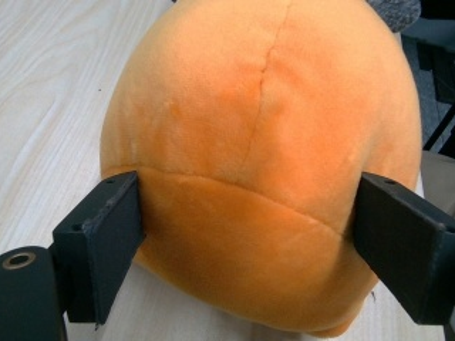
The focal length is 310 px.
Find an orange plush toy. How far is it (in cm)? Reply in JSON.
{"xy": [265, 107], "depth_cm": 7.6}
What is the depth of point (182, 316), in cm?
13.7
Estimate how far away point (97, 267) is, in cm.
6.4
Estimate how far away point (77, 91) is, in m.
0.20
